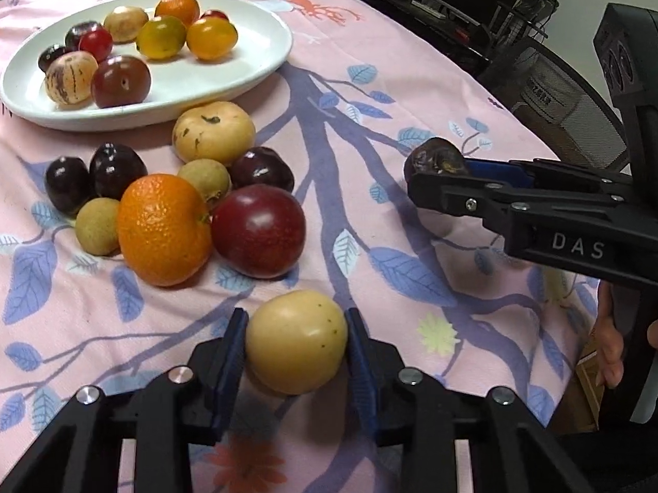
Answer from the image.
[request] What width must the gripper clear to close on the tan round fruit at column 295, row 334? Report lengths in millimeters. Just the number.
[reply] 33
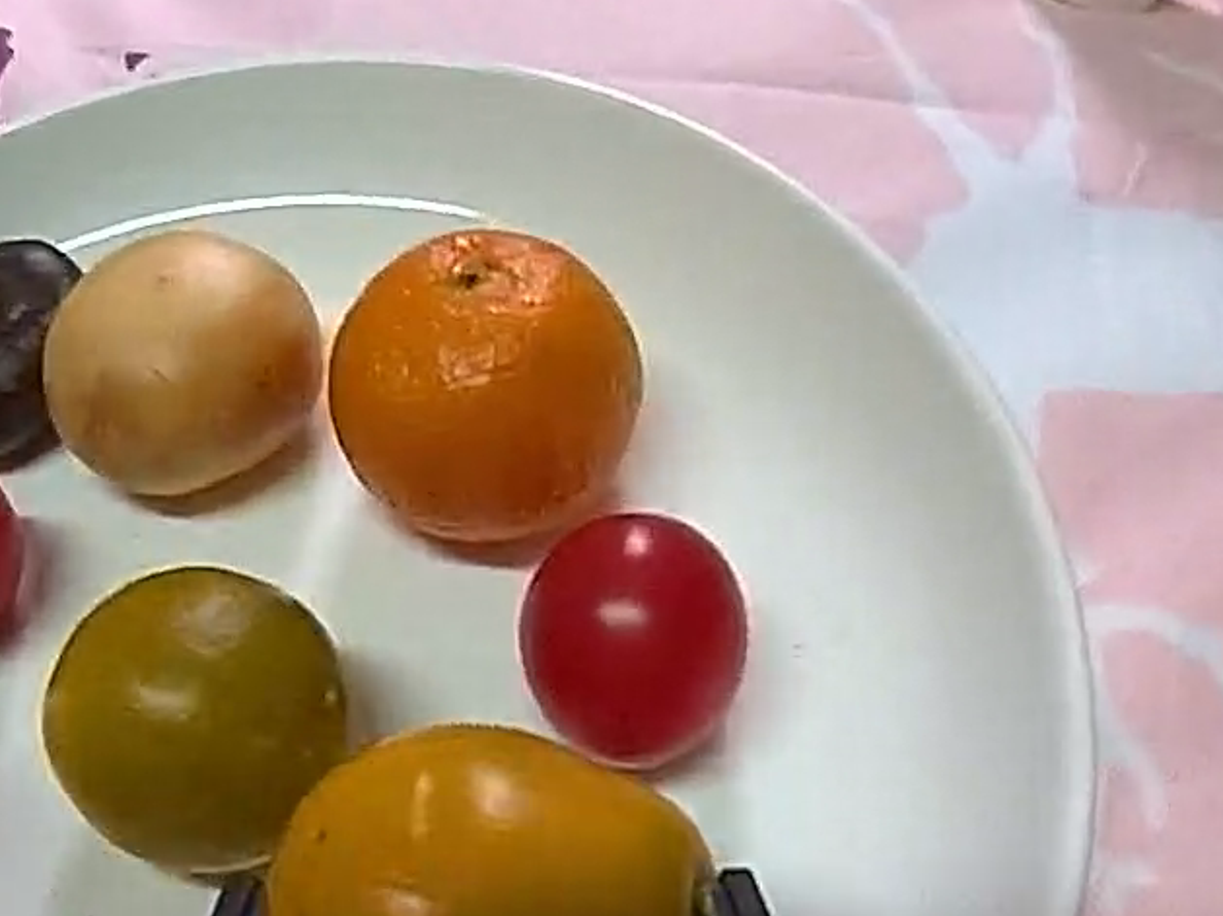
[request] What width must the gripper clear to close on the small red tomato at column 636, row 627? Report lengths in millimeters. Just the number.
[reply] 29
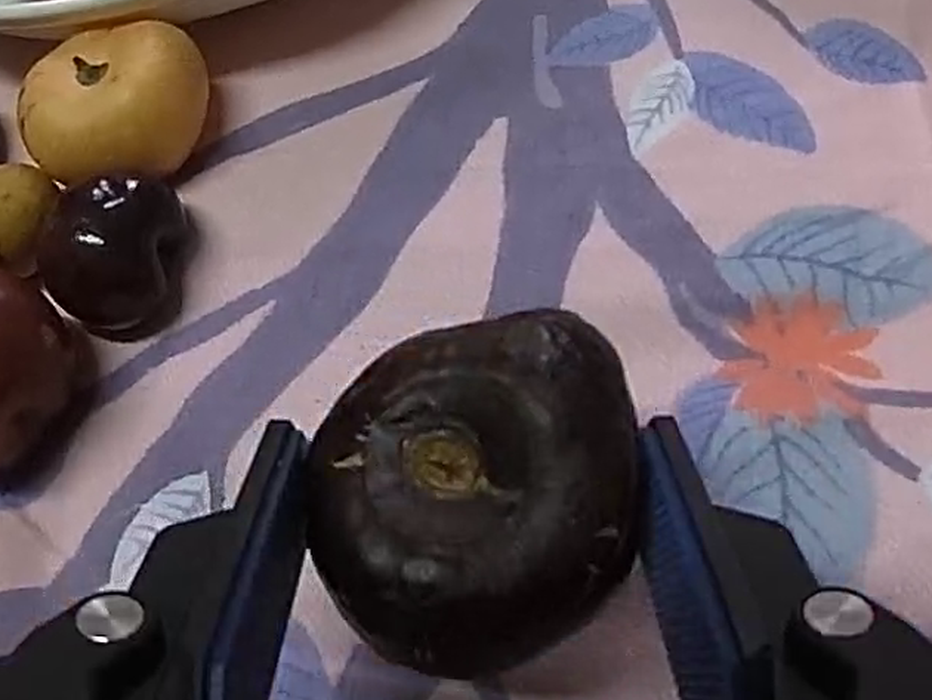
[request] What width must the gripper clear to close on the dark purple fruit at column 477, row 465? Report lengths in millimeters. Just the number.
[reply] 41
